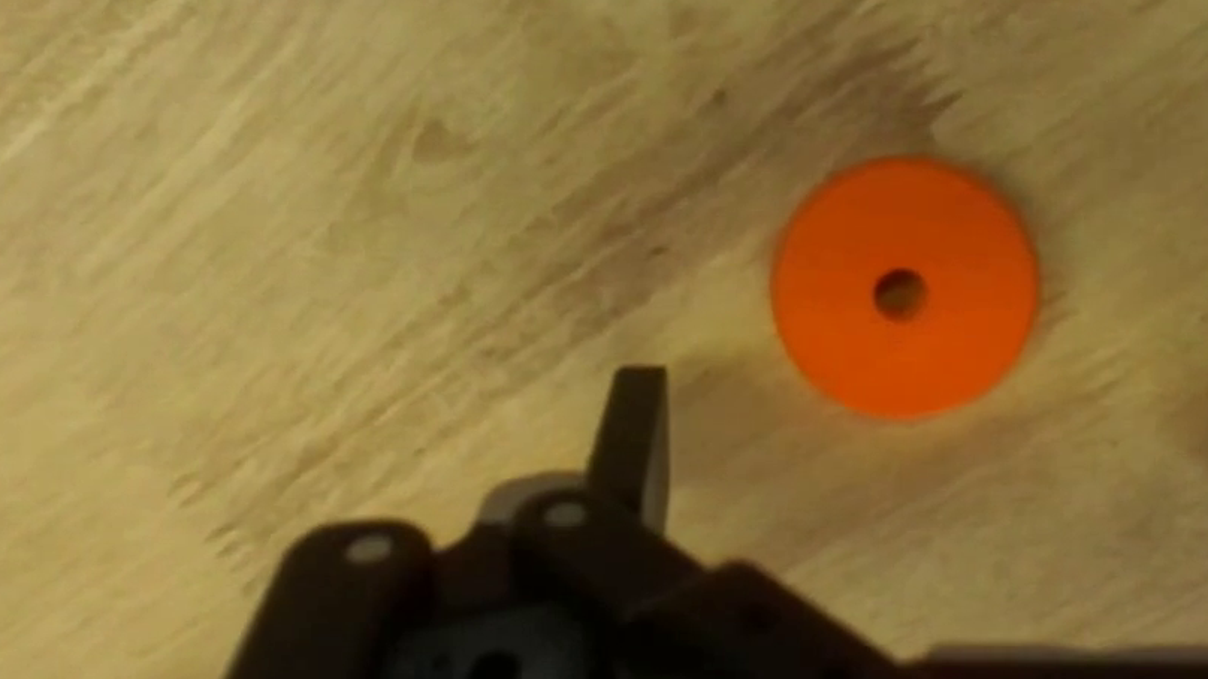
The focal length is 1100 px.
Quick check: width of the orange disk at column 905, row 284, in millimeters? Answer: About 37 mm, judging by the image.
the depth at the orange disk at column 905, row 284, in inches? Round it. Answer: About 6 in from the camera.
